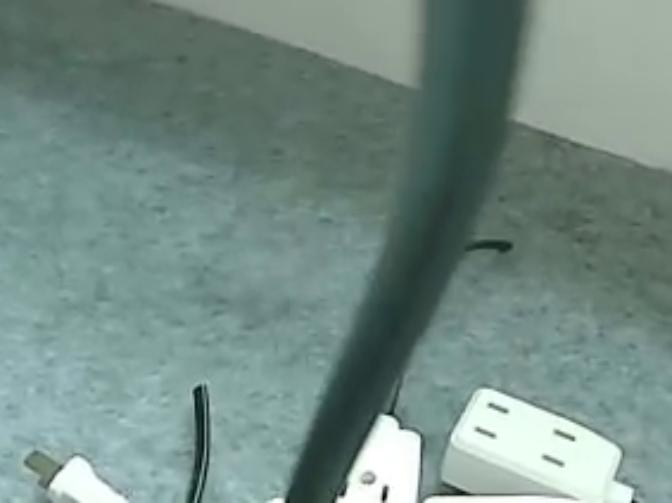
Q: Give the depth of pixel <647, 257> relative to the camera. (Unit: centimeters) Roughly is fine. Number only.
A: 43
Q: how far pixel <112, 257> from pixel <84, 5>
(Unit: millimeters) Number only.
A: 224
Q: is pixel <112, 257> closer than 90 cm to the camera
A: yes
